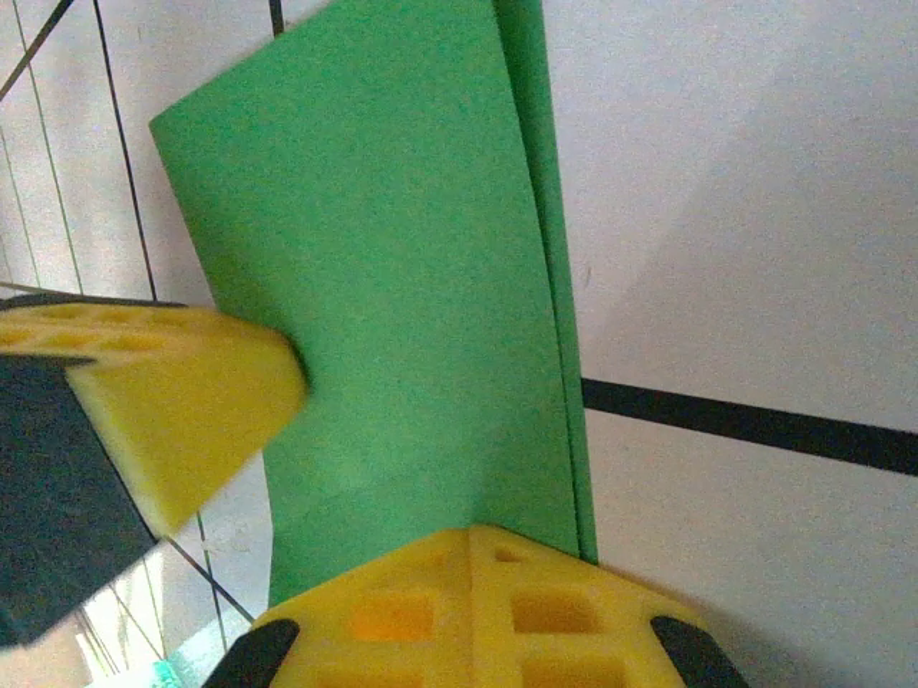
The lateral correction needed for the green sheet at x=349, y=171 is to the left.
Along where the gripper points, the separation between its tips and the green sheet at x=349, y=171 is 1.6 cm.
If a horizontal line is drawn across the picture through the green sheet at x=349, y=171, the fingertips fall below it.
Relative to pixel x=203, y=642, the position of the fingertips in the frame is higher.
